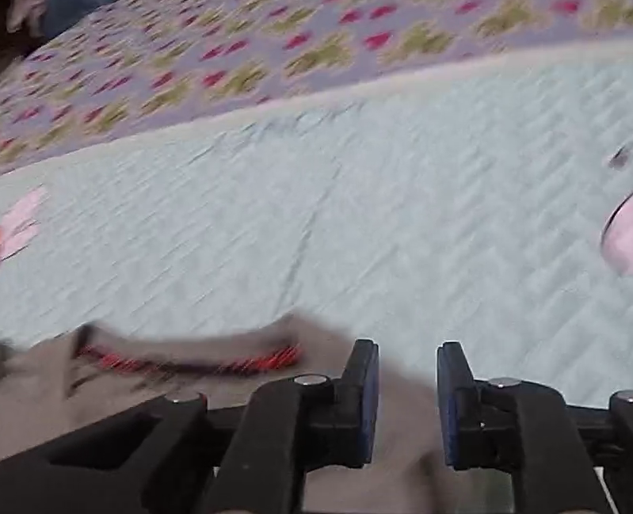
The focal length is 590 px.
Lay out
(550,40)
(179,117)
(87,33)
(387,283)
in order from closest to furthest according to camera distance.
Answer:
(387,283), (550,40), (179,117), (87,33)

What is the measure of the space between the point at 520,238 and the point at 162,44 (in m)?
0.700

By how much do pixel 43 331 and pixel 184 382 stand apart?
5.52 inches

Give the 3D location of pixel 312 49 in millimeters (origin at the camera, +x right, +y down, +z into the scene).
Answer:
(-8, -206, 567)

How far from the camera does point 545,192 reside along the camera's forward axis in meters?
0.285

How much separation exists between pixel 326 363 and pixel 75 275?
23.9 cm

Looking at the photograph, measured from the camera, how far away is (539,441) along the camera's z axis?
0.073m

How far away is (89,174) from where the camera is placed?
1.679 feet

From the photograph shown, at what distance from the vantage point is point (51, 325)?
353 millimetres

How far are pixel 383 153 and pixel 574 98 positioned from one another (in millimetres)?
128

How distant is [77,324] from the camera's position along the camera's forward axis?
1.130 ft

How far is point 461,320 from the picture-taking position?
0.804 feet

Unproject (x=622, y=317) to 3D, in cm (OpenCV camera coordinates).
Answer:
(12.1, 2.6, 21.3)

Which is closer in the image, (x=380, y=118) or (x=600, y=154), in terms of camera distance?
(x=600, y=154)

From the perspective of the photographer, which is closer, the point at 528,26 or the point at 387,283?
the point at 387,283

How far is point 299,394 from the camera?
0.091 metres

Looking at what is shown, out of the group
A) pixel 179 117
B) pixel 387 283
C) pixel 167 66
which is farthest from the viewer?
pixel 167 66

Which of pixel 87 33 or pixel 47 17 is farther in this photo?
pixel 47 17

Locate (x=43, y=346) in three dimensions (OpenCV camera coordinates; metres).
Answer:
(-0.160, 0.053, 0.318)

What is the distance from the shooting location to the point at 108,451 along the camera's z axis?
0.268 feet

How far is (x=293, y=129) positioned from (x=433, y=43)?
0.520 feet

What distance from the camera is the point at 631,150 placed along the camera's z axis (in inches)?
11.20

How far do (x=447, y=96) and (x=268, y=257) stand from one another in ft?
0.580
